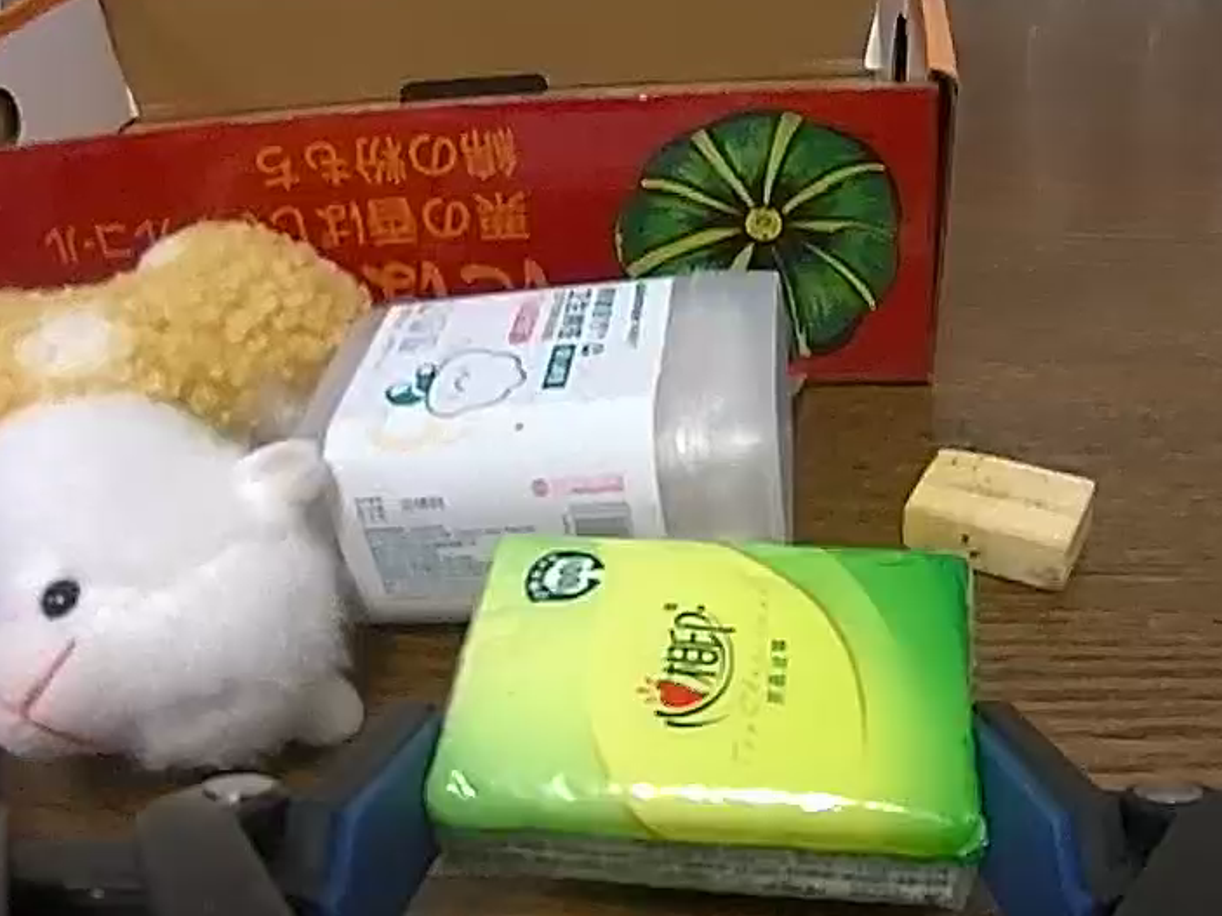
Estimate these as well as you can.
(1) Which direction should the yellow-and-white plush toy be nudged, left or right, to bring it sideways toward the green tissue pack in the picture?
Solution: right
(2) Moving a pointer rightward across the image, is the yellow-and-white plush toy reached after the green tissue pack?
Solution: no
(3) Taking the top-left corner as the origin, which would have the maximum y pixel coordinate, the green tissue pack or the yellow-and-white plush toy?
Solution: the green tissue pack
